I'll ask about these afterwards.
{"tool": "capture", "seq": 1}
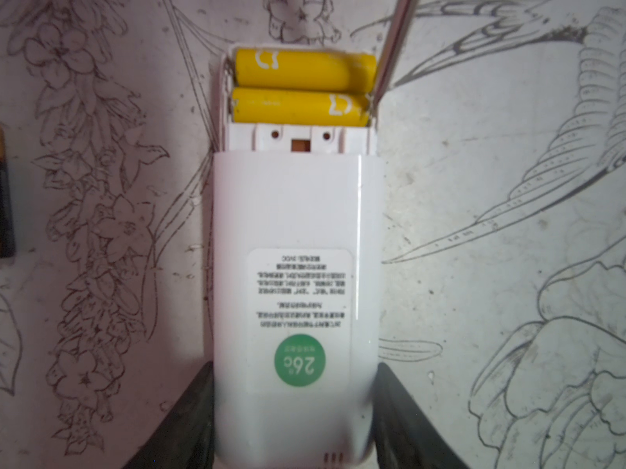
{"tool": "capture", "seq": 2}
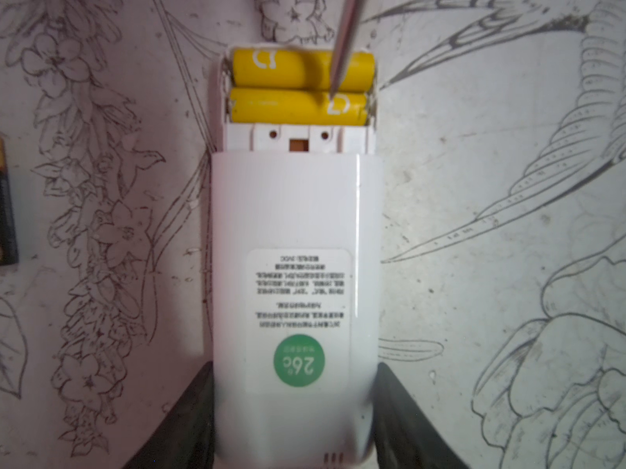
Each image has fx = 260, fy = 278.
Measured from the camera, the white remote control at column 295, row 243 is 3 in away.
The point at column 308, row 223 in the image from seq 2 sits 3 in from the camera.
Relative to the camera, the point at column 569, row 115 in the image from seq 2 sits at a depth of 4 in.
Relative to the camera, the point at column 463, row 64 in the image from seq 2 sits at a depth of 4 in.
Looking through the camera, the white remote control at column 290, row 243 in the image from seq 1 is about 3 in away.
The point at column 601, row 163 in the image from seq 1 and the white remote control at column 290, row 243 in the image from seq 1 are 5 in apart.
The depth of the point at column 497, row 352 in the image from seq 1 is 4 in.
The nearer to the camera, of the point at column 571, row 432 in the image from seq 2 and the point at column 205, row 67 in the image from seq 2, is the point at column 205, row 67 in the image from seq 2.
